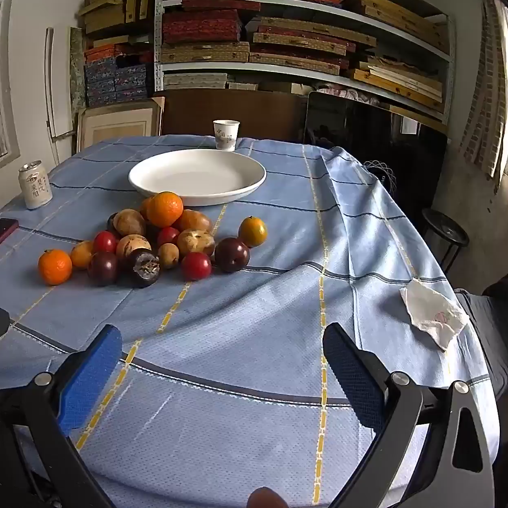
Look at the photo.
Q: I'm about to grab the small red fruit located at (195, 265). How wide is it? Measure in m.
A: 0.033 m
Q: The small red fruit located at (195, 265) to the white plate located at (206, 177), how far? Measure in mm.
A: 285 mm
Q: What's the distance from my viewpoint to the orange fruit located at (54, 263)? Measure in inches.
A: 9.7 in
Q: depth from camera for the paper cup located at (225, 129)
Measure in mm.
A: 621 mm
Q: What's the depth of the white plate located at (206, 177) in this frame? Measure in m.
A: 0.497 m
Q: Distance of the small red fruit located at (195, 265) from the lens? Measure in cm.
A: 27.0 cm
